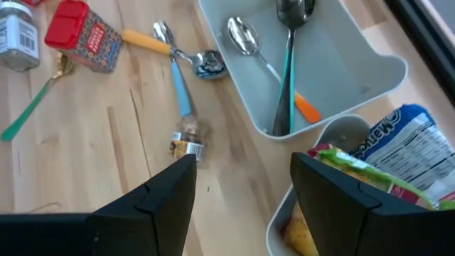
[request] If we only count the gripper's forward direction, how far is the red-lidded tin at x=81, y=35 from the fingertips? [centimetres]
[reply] Looks like 21.6 cm.
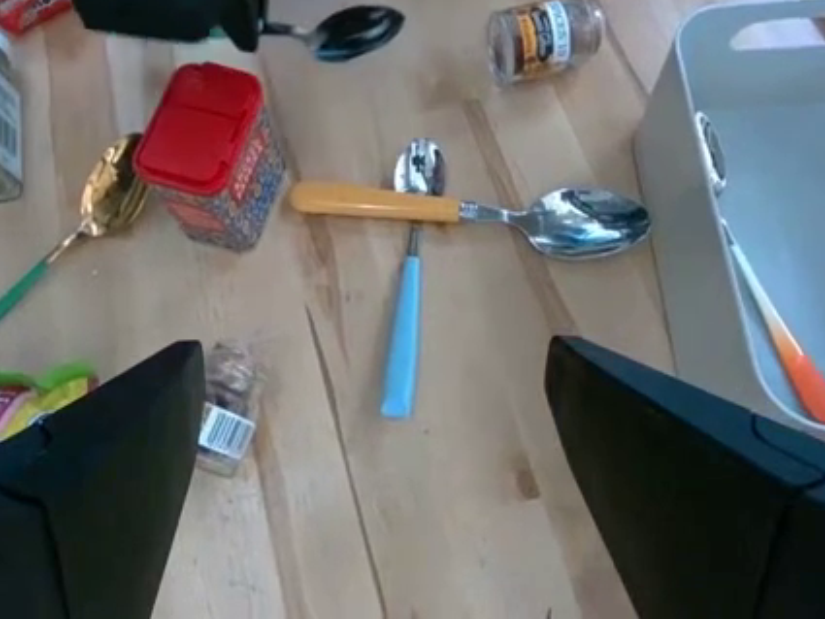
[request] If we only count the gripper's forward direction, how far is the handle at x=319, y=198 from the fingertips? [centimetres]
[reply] Looks like 25.2 cm.
